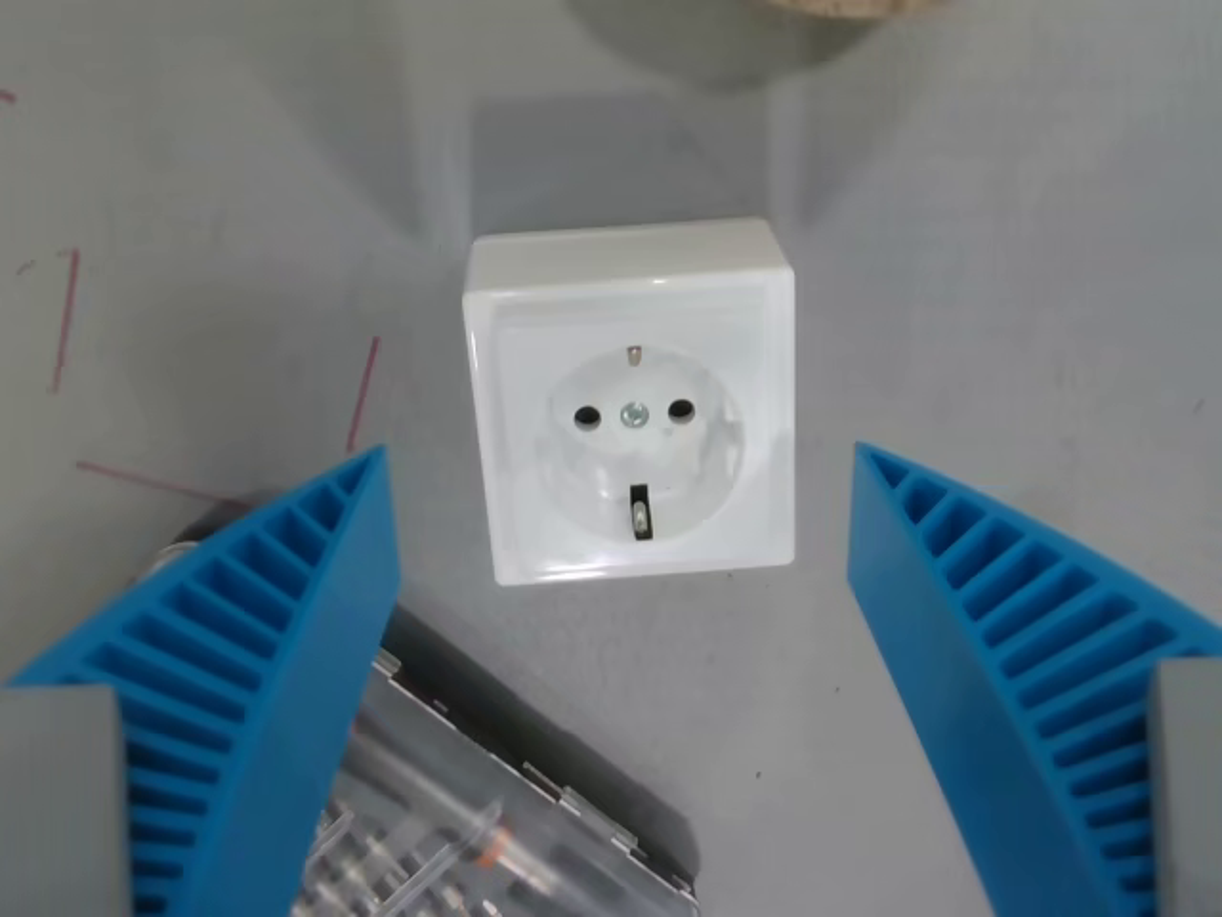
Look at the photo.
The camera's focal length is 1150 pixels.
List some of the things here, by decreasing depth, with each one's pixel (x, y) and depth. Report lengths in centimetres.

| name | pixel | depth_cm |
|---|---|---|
| clear plastic box | [421, 818] | 29.0 |
| white power socket | [634, 386] | 23.2 |

